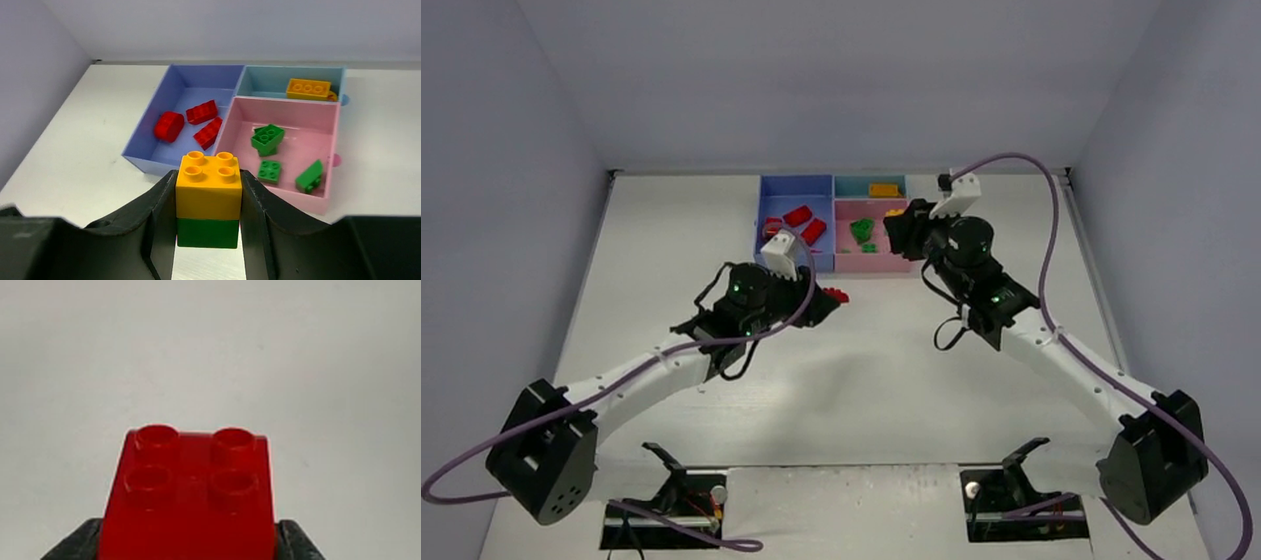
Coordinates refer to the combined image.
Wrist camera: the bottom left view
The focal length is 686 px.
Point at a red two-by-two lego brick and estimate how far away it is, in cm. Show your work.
Pixel: (184, 545)
Opposite edges: (99, 540), (277, 548)
Span in pixels = √((277 − 99)² + (548 − 540)²) = 178 px
True span ≈ 3.2 cm
Depth = focal length × true span ÷ span in pixels = 686 × 3.2 ÷ 178 = 12.3 cm
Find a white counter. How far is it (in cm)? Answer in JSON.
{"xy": [390, 343], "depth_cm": 42.1}
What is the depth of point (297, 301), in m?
0.39
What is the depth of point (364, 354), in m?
0.41
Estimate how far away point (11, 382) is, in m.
0.30
